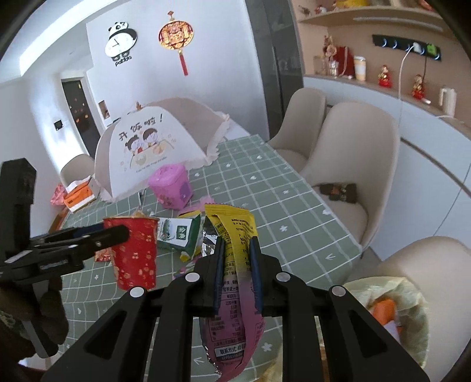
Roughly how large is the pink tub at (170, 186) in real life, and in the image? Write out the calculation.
Real size ≈ 11.3 cm
Edges: (163, 165), (177, 209)
Size in pixels = √((177 − 163)² + (209 − 165)²) = 46 px
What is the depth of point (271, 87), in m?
1.675
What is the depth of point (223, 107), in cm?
196.2
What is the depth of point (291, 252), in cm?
29.8
